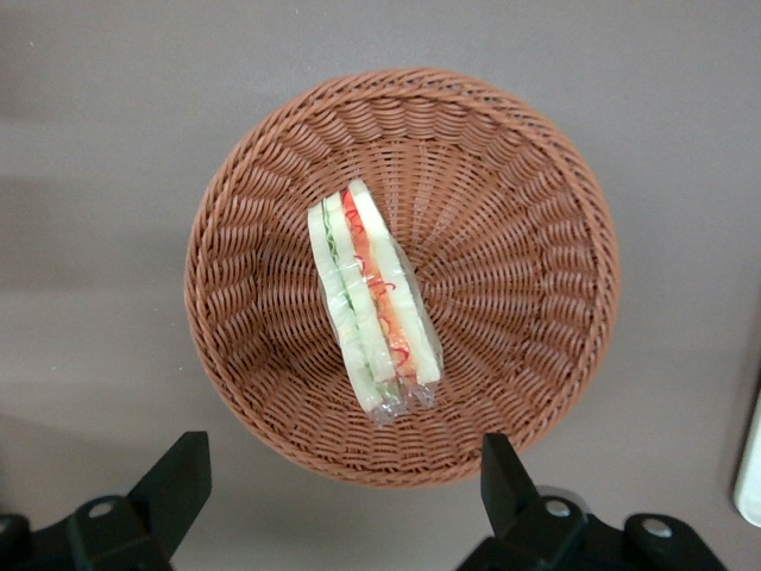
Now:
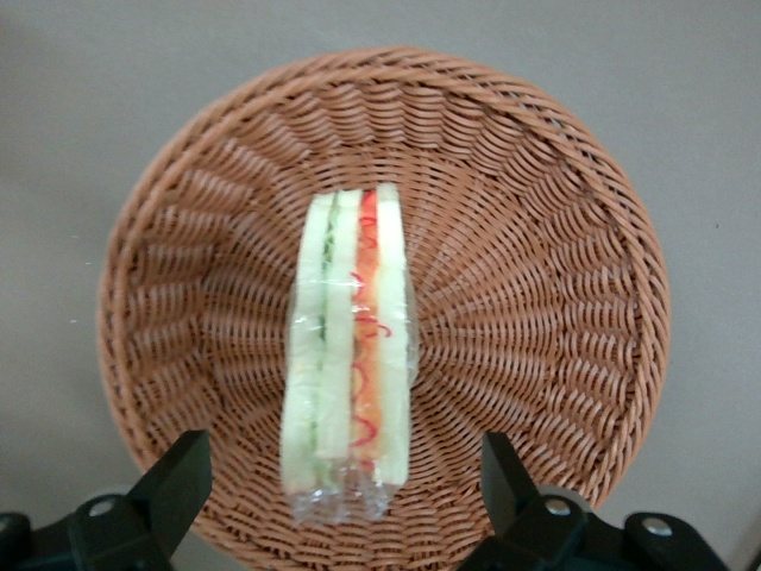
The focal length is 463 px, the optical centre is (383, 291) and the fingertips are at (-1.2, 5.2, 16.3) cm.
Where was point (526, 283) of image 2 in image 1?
[511, 239]
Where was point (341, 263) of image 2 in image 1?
[344, 252]
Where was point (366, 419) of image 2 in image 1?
[398, 348]
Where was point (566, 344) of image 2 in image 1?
[545, 283]
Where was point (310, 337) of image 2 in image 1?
[343, 310]
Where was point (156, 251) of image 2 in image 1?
[218, 264]
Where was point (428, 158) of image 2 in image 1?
[425, 146]
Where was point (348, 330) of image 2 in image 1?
[366, 295]
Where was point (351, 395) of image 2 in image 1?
[384, 337]
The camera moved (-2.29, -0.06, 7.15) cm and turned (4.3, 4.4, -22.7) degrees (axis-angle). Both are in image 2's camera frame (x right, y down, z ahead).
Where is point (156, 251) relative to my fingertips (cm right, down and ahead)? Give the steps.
In image 1: (218, 264)
Lens distortion: too large to triangulate
Depth by eye ≈ 23.9 cm
Right of the camera = (x - centre x) · depth / focal length = (156 - 383) · 23.9 / 463 = -11.7 cm
Down from the camera = (y - centre y) · depth / focal length = (251 - 291) · 23.9 / 463 = -2.1 cm
From the fingertips = (right, down, depth) - fingertips = (-11.7, -2.1, 23.9) - (-1.2, 5.2, 16.3) = (-10.5, -7.3, 7.6) cm
Would the fingertips close on that exact spot? no
